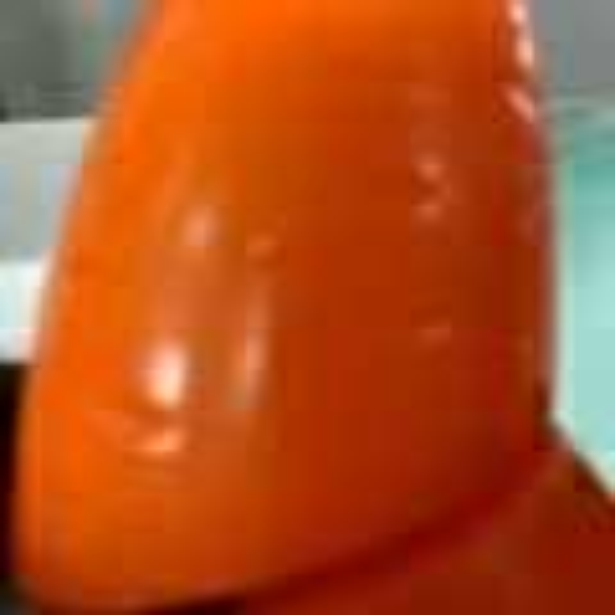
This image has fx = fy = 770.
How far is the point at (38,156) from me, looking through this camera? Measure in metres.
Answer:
About 0.120 m.
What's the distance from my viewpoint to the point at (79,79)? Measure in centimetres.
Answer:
About 18.3 cm.
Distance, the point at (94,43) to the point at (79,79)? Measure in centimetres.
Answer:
About 0.9 cm.
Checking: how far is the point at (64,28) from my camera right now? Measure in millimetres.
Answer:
About 180 mm.
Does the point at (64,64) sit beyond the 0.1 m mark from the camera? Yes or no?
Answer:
Yes.
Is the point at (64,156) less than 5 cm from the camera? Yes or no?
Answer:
No.
